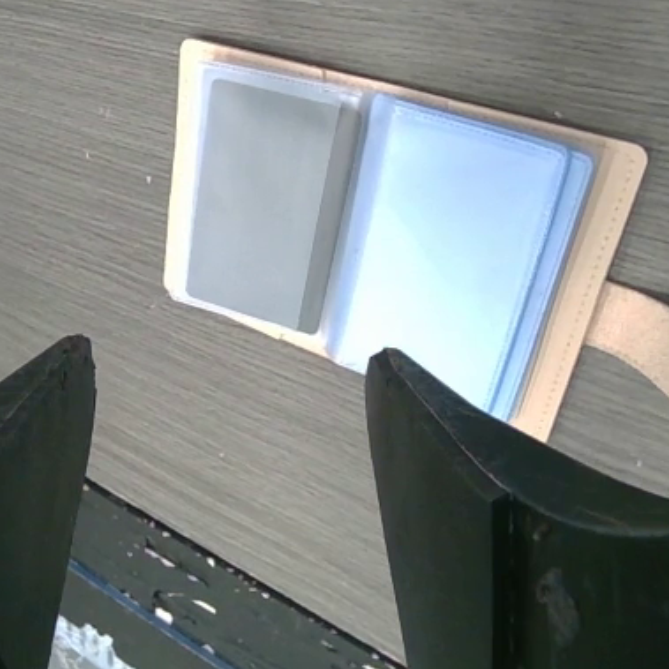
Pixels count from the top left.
Along its longest axis, the grey card at pixel (279, 138) measures 0.088 meters.
To grasp the grey card at pixel (279, 138), the gripper must open about 0.055 meters.
Measured point to point, the grey card at pixel (279, 138) and the card holder at pixel (398, 217) are 0.049 meters apart.
